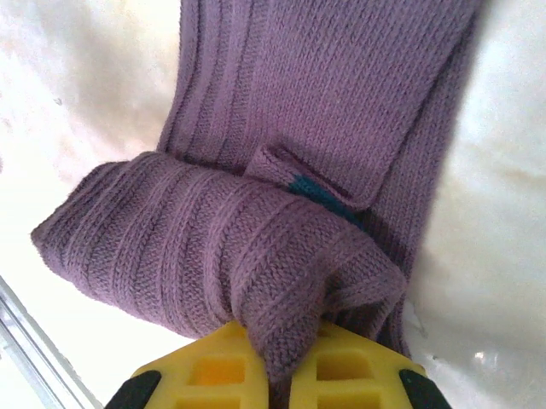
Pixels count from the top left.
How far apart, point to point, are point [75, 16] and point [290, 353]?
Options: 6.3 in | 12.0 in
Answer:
6.3 in
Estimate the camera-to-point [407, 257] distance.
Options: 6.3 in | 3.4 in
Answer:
3.4 in
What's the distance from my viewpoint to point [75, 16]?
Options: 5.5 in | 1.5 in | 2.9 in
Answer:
5.5 in
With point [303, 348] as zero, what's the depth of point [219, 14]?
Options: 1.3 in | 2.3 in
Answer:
1.3 in
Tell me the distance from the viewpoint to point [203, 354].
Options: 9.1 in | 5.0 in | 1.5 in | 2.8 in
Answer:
2.8 in
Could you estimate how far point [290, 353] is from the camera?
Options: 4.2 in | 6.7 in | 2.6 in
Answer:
2.6 in
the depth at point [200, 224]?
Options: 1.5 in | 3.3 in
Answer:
3.3 in
